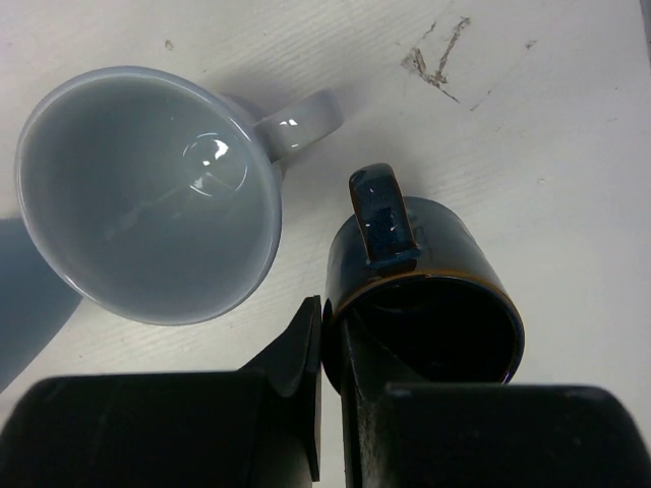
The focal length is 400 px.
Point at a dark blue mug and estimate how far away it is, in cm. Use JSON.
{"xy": [437, 305], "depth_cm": 17.2}
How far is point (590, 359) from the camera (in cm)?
26.6
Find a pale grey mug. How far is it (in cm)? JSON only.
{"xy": [148, 193], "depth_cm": 17.1}
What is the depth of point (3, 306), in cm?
16.2
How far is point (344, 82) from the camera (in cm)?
20.0
